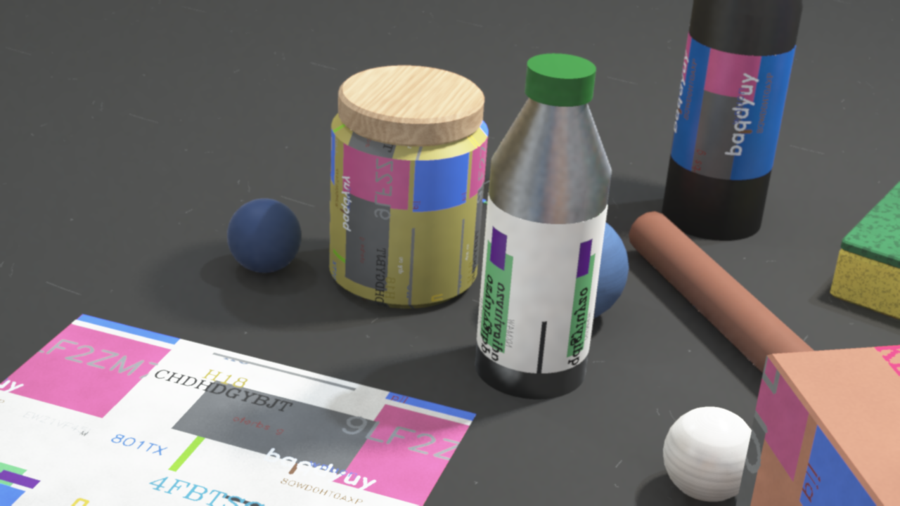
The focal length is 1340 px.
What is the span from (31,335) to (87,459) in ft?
0.35

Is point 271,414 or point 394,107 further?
point 394,107

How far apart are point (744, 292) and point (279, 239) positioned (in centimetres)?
24.2

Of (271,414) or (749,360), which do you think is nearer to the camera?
(271,414)

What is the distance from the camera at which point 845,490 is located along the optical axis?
10.16 inches

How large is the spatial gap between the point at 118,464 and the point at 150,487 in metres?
0.02

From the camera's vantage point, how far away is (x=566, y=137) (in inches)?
22.87

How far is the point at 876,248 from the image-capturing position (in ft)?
2.34

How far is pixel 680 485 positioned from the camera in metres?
0.56

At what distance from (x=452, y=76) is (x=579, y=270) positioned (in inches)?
5.83

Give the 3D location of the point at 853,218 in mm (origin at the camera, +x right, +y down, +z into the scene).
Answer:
(248, -21, 825)

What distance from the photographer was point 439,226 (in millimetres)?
675

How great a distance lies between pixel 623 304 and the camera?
71.7cm

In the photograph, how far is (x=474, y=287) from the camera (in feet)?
2.38

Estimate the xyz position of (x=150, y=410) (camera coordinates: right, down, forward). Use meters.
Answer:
(-0.136, 0.071, 0.610)

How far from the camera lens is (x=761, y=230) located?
0.80 m

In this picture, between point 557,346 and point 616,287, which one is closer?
point 557,346
